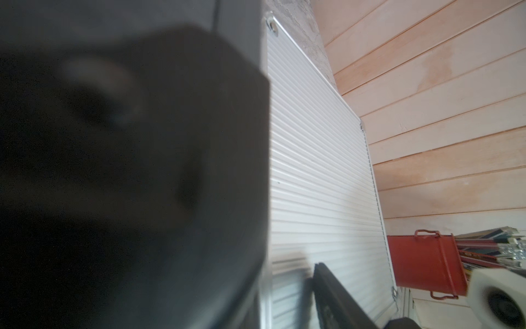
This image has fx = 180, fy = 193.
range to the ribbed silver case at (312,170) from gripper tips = 7 cm
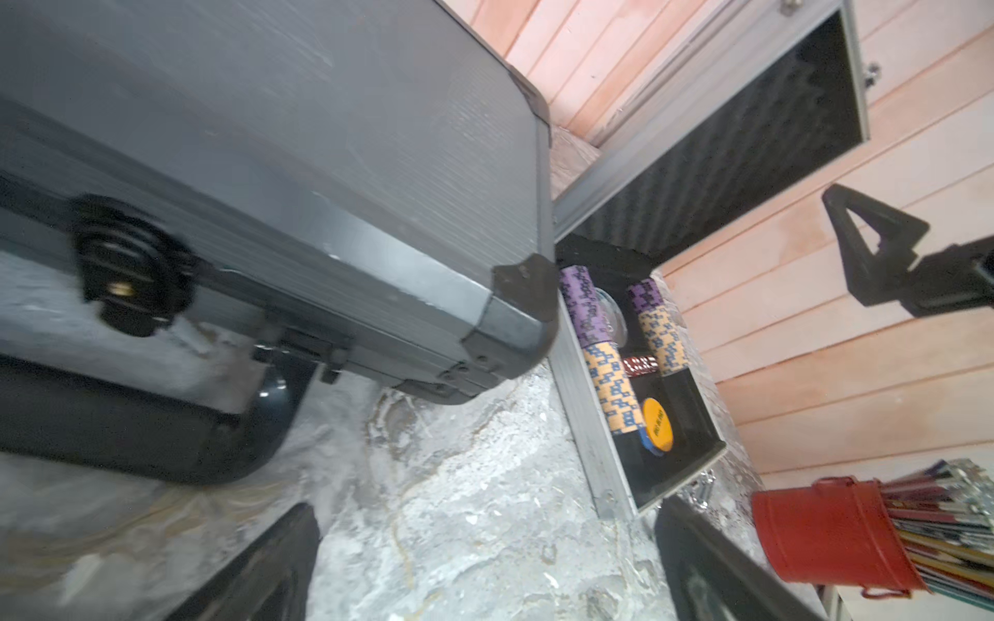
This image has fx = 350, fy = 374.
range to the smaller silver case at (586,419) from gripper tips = 19 cm
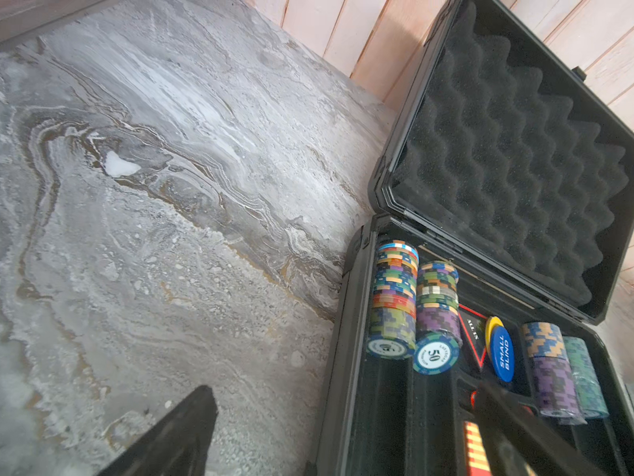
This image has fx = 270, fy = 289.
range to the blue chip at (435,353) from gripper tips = 13 cm
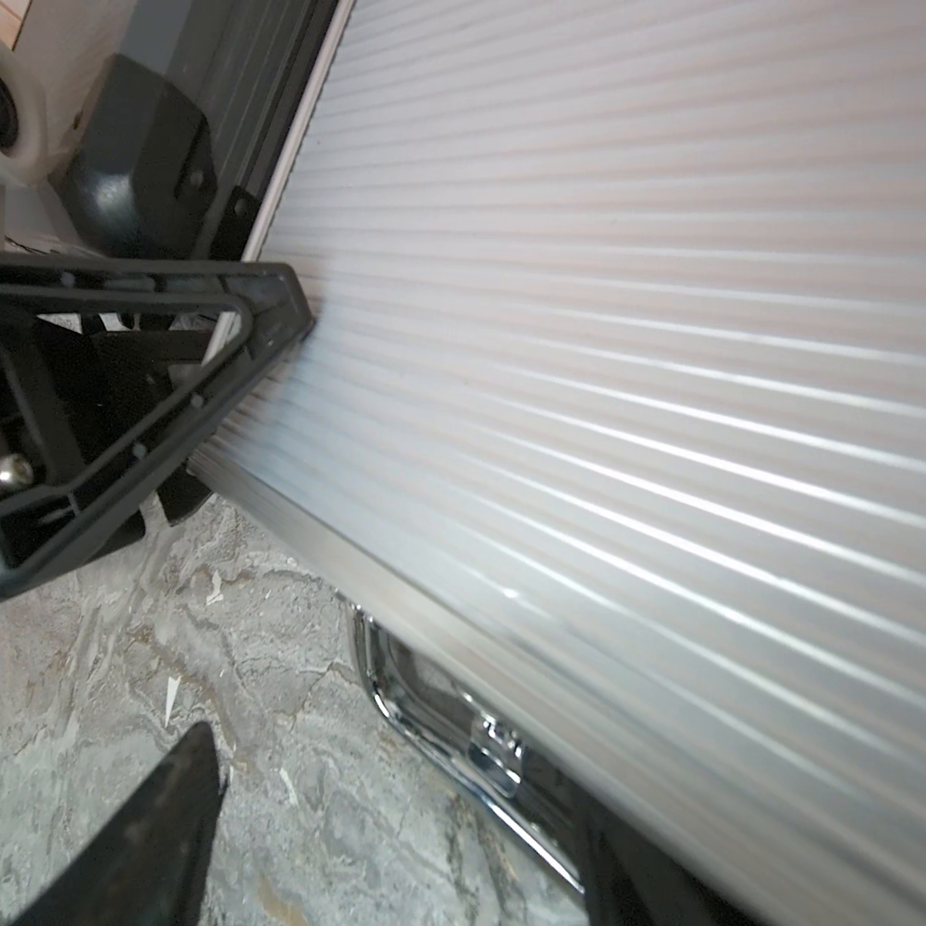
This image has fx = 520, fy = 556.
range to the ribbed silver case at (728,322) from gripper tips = 8 cm
